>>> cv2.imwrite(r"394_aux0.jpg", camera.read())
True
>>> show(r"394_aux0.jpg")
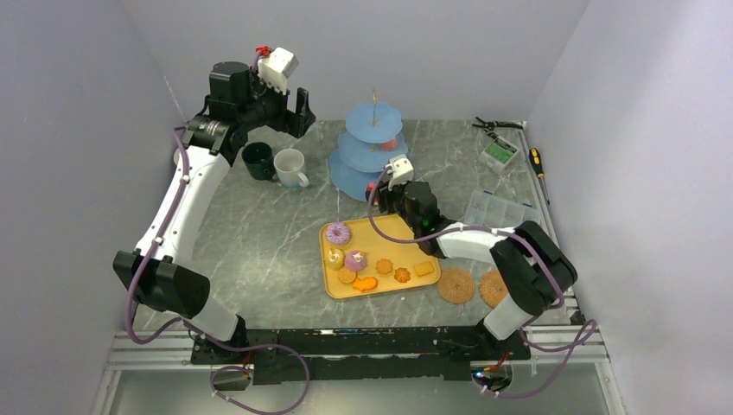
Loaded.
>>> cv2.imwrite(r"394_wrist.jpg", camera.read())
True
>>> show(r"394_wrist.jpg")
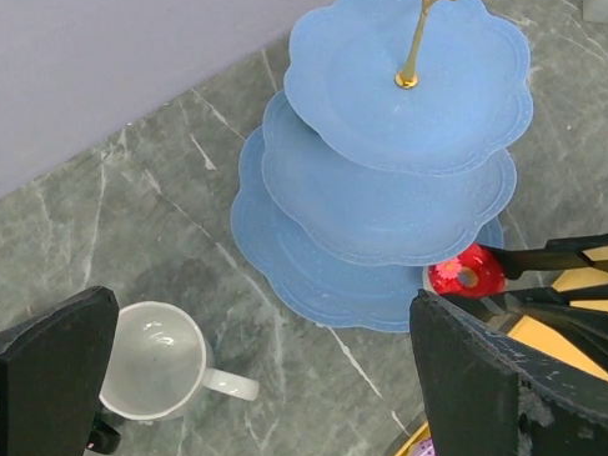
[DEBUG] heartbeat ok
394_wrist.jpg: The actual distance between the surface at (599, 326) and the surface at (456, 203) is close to 13.9cm.
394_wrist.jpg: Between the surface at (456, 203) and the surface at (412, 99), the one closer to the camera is the surface at (412, 99).
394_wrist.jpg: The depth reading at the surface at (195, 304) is 50.2cm.
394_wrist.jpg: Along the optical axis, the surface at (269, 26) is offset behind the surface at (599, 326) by 27.3cm.
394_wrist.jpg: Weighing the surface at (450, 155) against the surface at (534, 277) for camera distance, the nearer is the surface at (450, 155).
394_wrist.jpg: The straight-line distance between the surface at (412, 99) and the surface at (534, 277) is 23.3cm.
